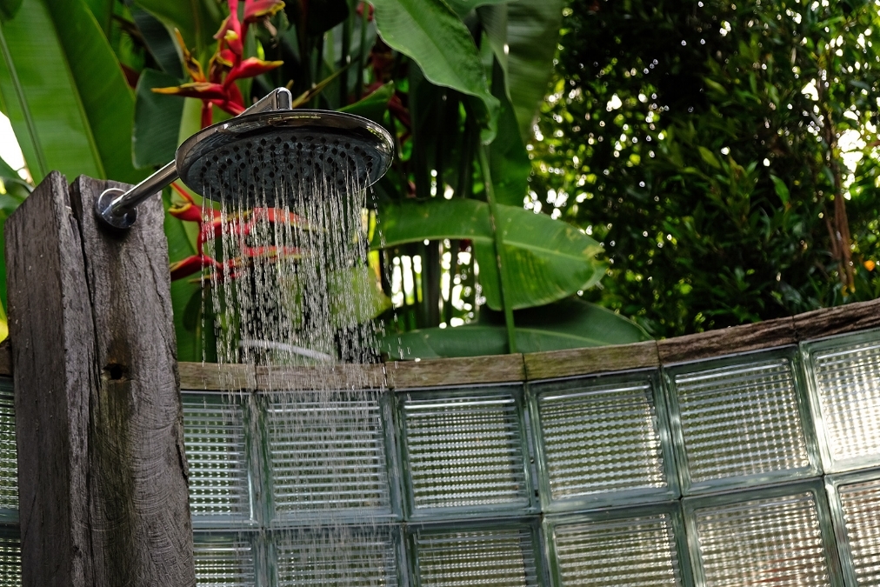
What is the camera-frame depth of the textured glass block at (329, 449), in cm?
215.0
